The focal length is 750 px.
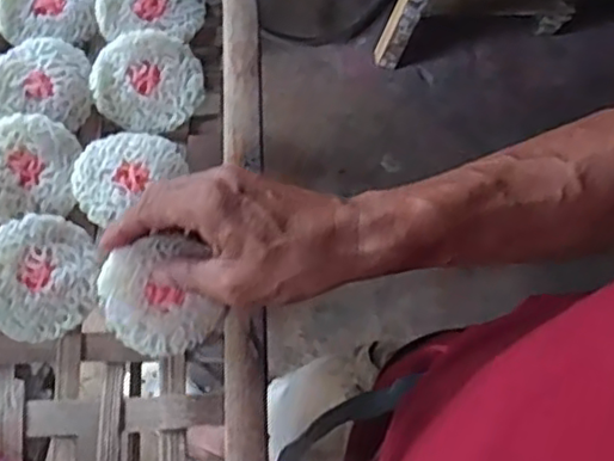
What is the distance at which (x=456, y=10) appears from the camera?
1.54 meters

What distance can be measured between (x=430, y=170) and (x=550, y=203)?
109.8 centimetres

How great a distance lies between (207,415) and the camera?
0.47 meters

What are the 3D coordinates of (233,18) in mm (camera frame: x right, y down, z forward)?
(-55, -157, 545)

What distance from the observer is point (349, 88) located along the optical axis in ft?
5.09

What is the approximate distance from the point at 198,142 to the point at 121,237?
11.2cm

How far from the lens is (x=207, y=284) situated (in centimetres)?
41.9

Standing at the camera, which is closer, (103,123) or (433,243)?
(433,243)

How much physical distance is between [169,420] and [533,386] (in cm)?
23.2

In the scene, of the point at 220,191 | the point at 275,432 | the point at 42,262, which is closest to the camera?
the point at 220,191

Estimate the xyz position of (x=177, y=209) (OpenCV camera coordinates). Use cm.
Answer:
(-7.1, -1.2, 40.5)

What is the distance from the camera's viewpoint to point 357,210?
0.41 m

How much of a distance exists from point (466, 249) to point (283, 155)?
3.475 ft

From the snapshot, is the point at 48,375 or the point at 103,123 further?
the point at 103,123

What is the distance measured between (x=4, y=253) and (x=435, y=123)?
120.0cm

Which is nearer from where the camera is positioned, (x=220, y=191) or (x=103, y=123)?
(x=220, y=191)

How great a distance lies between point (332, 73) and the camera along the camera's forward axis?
1559 mm

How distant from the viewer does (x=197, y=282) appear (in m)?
0.43

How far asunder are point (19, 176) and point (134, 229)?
107mm

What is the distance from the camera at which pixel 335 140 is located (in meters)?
1.50

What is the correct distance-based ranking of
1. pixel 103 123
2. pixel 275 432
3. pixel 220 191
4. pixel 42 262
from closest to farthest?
pixel 220 191 < pixel 42 262 < pixel 103 123 < pixel 275 432

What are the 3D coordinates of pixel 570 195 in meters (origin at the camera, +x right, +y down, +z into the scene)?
(0.136, -0.020, 0.414)

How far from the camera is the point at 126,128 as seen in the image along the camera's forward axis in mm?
515
